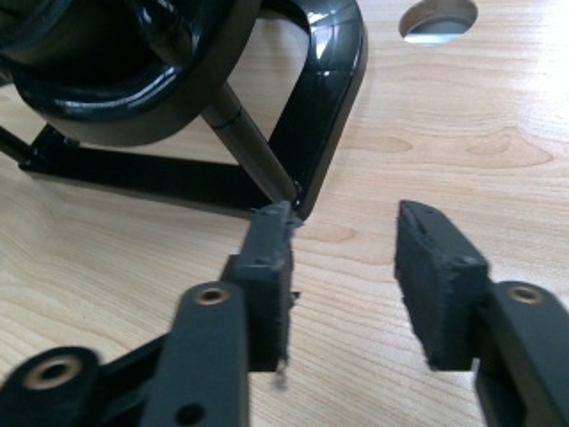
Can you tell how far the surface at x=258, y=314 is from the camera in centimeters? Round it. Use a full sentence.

From where the picture was taken, the surface at x=258, y=314 is about 8 centimetres away.

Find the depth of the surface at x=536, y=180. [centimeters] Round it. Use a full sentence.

The surface at x=536, y=180 has a depth from the camera of 17 centimetres.

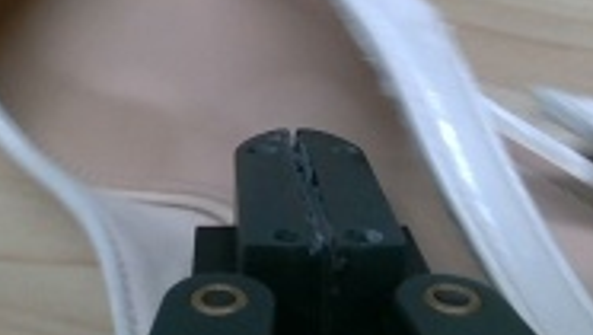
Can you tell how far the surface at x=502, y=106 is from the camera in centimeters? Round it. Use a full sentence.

From where the picture was taken, the surface at x=502, y=106 is about 16 centimetres away.

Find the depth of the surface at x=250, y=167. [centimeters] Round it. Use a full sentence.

The surface at x=250, y=167 has a depth from the camera of 10 centimetres.

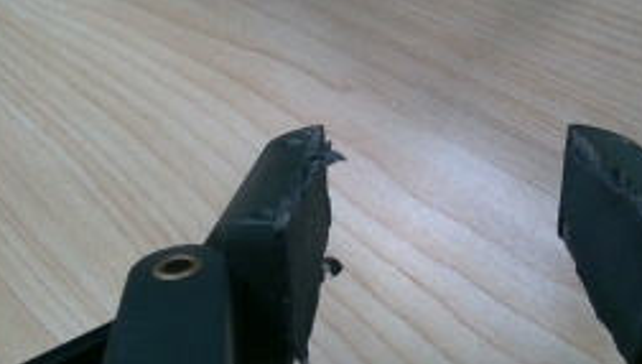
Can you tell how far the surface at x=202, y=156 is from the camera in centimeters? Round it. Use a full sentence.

From where the picture was taken, the surface at x=202, y=156 is about 19 centimetres away.

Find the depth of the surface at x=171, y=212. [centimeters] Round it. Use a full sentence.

The surface at x=171, y=212 has a depth from the camera of 19 centimetres.

